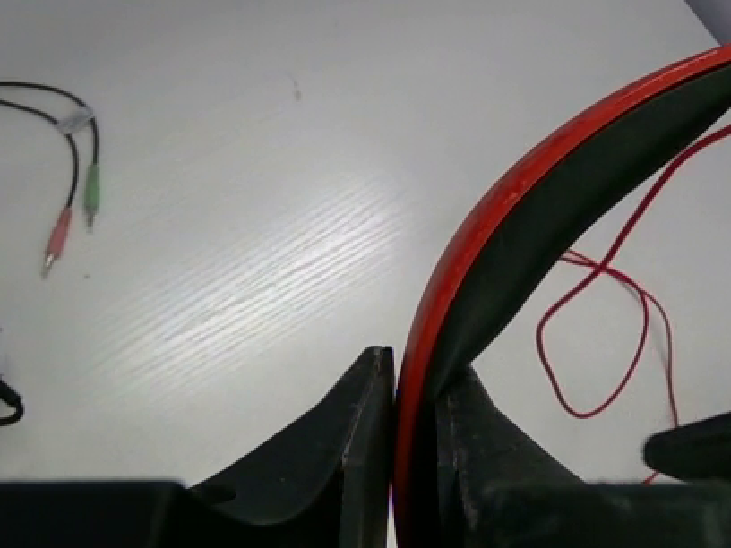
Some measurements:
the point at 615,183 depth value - 11.9cm
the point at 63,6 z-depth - 54.8cm
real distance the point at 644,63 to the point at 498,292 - 65.9cm
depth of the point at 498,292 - 12.0cm
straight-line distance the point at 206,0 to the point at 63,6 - 10.4cm
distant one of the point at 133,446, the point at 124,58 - the point at 124,58
